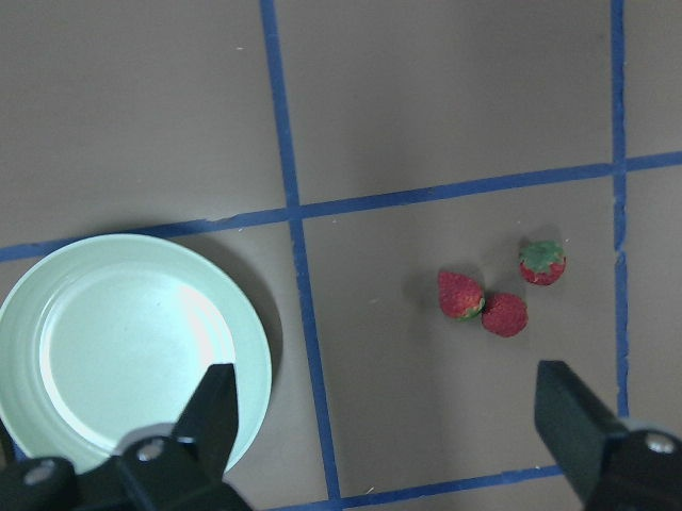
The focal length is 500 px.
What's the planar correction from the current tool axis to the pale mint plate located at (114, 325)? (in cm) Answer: 17 centimeters to the left, then 4 centimeters down
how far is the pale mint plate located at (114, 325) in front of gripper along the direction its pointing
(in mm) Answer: approximately 156 millimeters
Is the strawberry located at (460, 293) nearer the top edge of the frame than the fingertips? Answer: yep
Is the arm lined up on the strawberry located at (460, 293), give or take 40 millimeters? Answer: nope
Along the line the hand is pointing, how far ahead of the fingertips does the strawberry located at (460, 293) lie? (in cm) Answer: approximately 18 centimeters
